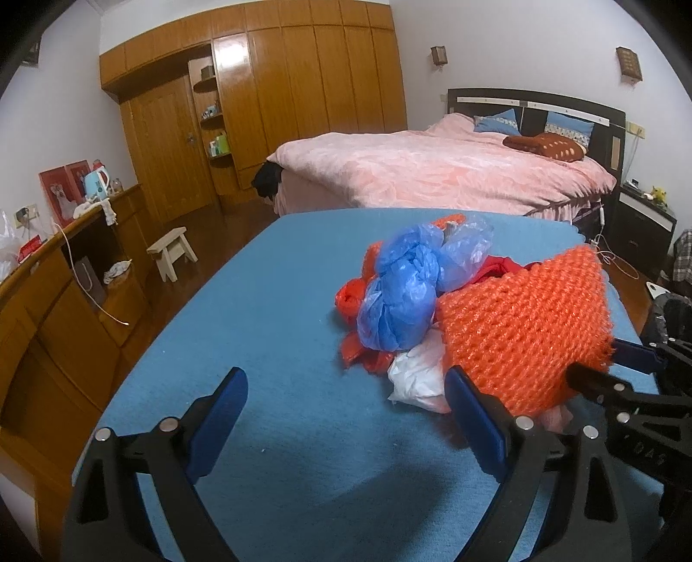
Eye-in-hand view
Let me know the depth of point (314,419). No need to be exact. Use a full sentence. Measured from the camera, point (314,419) is 7 inches away.
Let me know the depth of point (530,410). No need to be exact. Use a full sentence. Measured from the camera, point (530,410) is 4 inches away.
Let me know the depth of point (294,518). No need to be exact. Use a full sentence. Measured from the camera, point (294,518) is 5 inches away.
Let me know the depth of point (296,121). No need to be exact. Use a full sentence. Measured from the camera, point (296,121) is 97 inches away.
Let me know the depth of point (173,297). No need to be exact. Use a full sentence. Measured from the camera, point (173,297) is 52 inches away.
